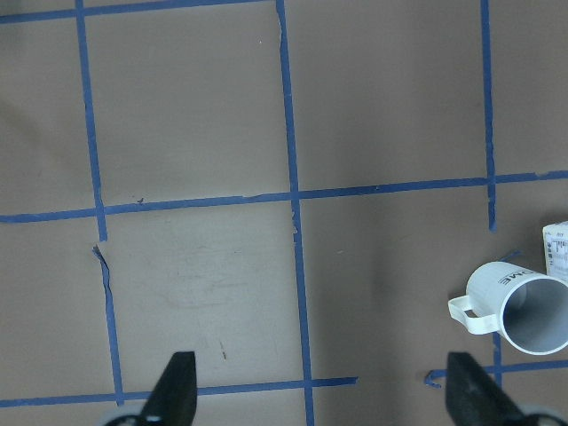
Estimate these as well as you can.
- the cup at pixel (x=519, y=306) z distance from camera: 20 inches
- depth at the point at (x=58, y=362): 20 inches
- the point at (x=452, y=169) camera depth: 20 inches
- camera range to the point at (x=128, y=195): 20 inches
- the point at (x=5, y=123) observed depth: 20 inches
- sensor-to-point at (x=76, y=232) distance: 20 inches
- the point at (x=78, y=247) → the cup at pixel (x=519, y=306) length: 22 inches
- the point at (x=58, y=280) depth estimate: 20 inches
